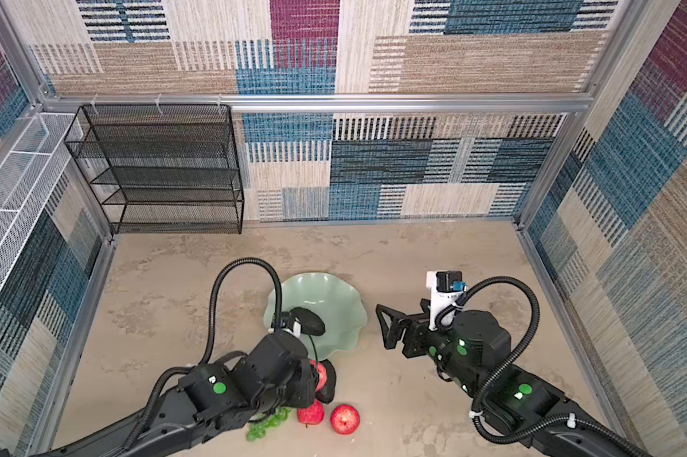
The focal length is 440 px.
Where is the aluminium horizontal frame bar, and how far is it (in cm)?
(393, 100), 96.8 cm
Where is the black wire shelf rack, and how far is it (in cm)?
(154, 169), 113.0 cm
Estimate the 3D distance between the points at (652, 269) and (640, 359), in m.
0.180
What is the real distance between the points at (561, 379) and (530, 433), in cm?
48.3
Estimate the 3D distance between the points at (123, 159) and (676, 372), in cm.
125.5
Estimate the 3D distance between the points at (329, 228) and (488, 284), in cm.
66.6
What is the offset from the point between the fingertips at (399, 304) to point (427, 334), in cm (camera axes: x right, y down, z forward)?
2.0, 3.9, -9.7
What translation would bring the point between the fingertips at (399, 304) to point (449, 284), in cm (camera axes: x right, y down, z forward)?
4.5, -4.1, -12.7
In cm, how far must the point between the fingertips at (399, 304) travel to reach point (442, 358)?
14.8
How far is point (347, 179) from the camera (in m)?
1.173
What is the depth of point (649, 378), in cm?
83.5
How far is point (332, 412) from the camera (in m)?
0.859
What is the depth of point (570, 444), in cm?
50.3
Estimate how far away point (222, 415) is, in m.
0.521
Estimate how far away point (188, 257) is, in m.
1.165
